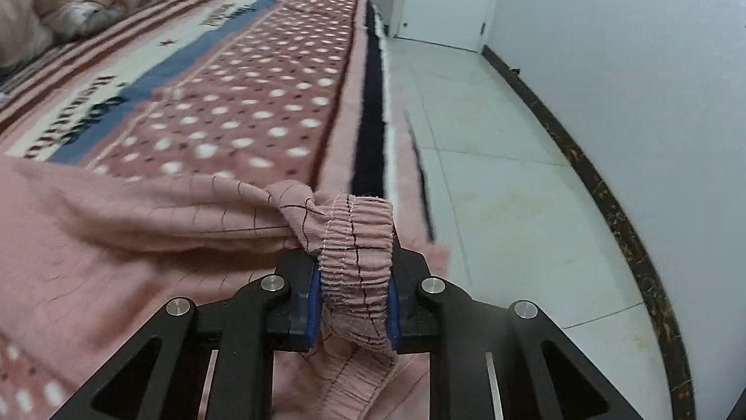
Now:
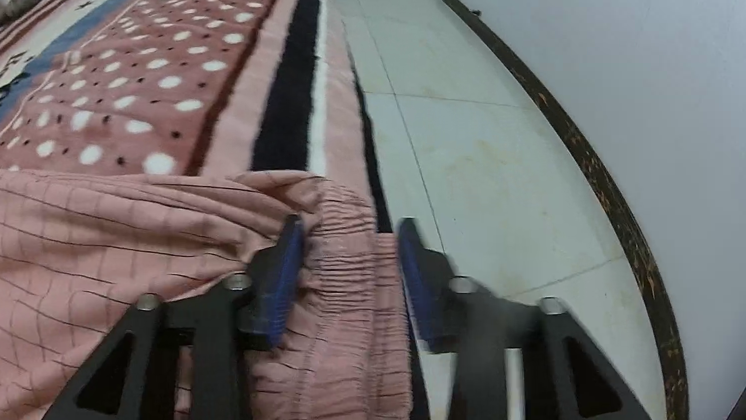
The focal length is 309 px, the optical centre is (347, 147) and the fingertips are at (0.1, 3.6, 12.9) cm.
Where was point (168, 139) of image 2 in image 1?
[287, 175]
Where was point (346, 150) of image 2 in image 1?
[409, 193]
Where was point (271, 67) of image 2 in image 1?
[354, 129]
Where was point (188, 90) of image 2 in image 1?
[294, 140]
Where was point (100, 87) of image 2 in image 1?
[214, 126]
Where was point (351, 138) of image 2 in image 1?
[412, 185]
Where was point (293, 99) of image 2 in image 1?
[371, 154]
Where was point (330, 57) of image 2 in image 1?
[395, 122]
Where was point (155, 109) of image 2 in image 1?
[271, 152]
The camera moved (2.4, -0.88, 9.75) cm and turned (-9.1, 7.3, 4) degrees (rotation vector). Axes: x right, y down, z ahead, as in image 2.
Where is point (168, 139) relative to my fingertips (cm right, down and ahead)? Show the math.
Match in image 1: (287, 175)
Lens distortion: too large to triangulate
Depth by eye ≈ 17.1 cm
Right of the camera ≈ -11.2 cm
Down from the camera ≈ -0.5 cm
From the fingertips = (right, down, depth) - fingertips = (-11.2, -0.5, 17.1) - (0.1, 3.6, 12.9) = (-11.3, -4.1, 4.2) cm
Between the fingers? no
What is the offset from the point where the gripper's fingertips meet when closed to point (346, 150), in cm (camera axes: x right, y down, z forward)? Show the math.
Match in image 1: (409, 193)
Lens distortion: small
Corrected for the turn = (409, 193) rotated by (9.1, -7.3, -4) degrees = (370, 140)
Parallax in x = 370 - 346 = 24 px
Pixels from centre = 370 - 347 = 23 px
Depth = (focal length × move right - pixels from centre × move ahead) / parallax = (309 × 2.4 - 23 × 9.75) / 24 = (741.6 - 224.25) / 24 = 517.35 / 24 = 21.6 cm
Right of the camera = (x - centre x) × depth / focal length = (346 - 347) × 21.6 / 309 = -0.1 cm
Down from the camera = (y - centre y) × depth / focal length = (150 - 147) × 21.6 / 309 = 0.2 cm
From the fingertips = (right, down, depth) - fingertips = (-0.1, 0.2, 21.6) - (0.1, 3.6, 12.9) = (-0.2, -3.4, 8.7) cm
Between the fingers? no
